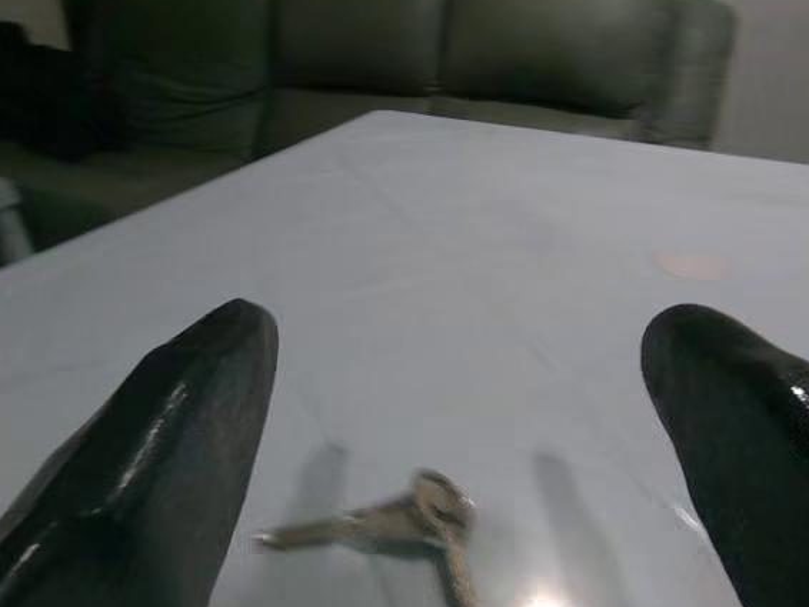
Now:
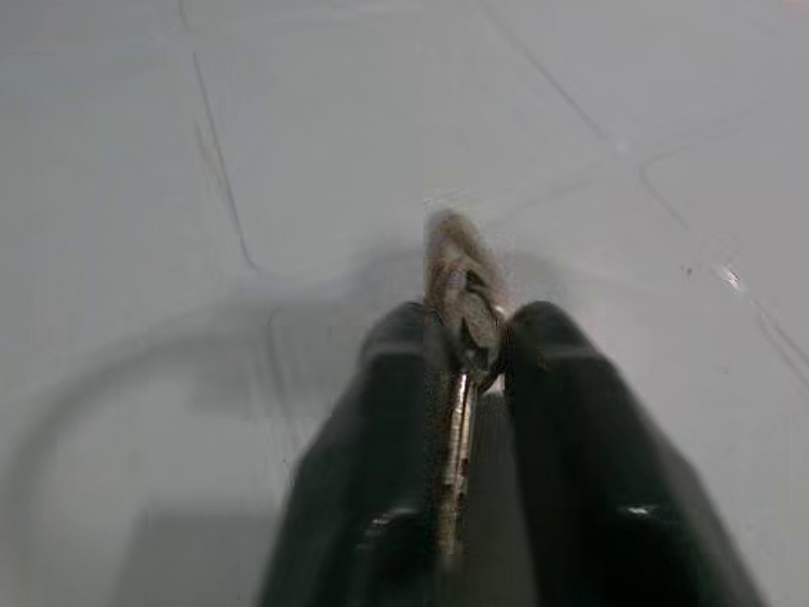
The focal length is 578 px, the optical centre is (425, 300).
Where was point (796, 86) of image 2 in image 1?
hidden
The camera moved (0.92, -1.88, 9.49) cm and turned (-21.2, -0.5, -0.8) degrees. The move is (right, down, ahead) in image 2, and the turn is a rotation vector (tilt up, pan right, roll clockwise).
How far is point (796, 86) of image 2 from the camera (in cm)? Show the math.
In image 1: hidden, so can't triangulate
Estimated depth ≈ 20.3 cm
